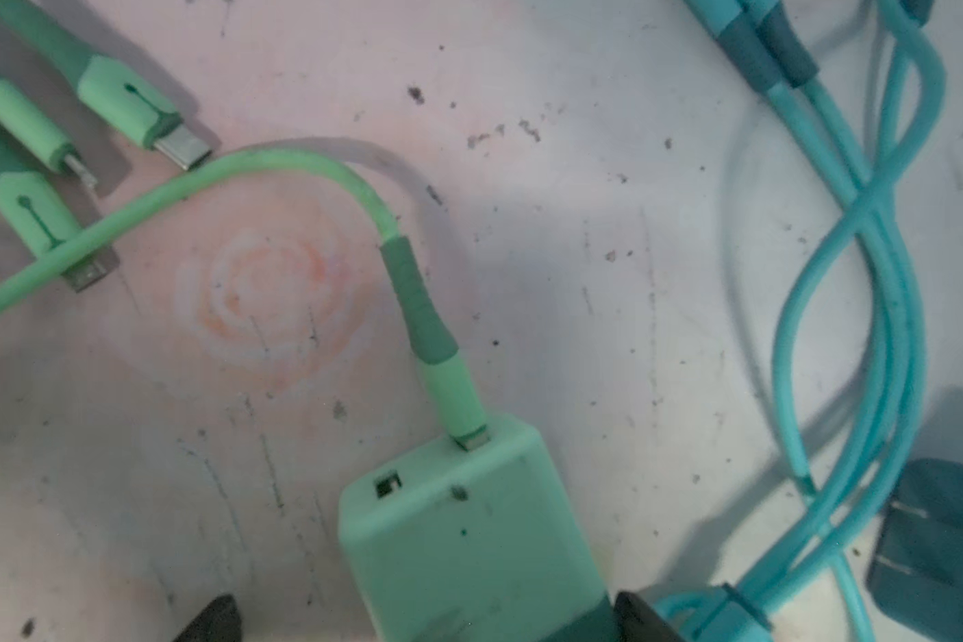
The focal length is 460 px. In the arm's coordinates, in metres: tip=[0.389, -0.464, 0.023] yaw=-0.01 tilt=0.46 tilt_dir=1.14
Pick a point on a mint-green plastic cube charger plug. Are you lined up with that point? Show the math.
Mint-green plastic cube charger plug: pixel (464, 540)
Going straight down, the gripper lands at: (415, 615)
Gap right in the image ≈ 0.005 m
Gap up in the image ≈ 0.022 m
Image right, in the arm's axes = (cos(yaw), sin(yaw)) = (cos(-0.01), sin(-0.01)) = (1.000, -0.010)
Image up, in the arm's axes = (-sin(yaw), cos(yaw)) = (0.010, 1.000)
Move = gap right · image right + gap up · image up = 0.005 · (1.000, -0.010) + 0.022 · (0.010, 1.000) = (0.005, 0.022) m
Goal = tip + move = (0.389, -0.464) + (0.005, 0.022) = (0.394, -0.442) m
Distance to move = √(0.005² + 0.022²) = 0.023 m
Lined up (within 0.02 m)? 0.023 ≥ 0.02, so no
